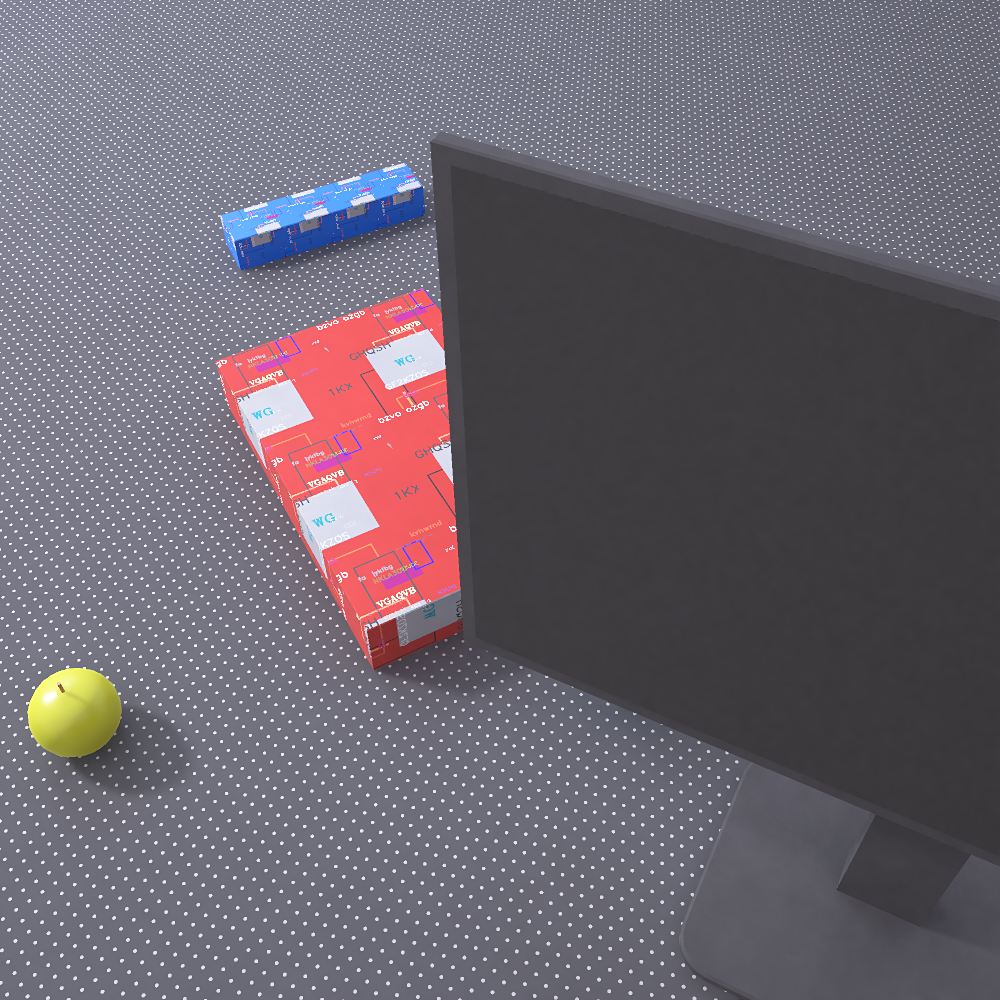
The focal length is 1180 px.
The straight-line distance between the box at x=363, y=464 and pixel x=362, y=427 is four centimetres.
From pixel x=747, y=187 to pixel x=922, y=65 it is thirty-five centimetres.
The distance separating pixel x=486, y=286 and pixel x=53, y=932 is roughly fifty-four centimetres.
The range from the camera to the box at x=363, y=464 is ninety-six centimetres.
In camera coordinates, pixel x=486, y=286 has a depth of fifty-one centimetres.
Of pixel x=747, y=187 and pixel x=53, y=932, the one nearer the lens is pixel x=53, y=932.
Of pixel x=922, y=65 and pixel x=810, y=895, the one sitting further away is pixel x=922, y=65.
